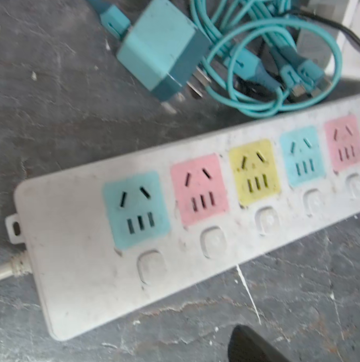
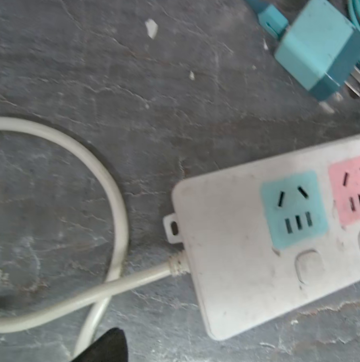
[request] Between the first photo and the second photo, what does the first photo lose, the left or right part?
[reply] left
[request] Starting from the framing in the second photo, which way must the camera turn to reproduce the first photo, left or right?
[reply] right
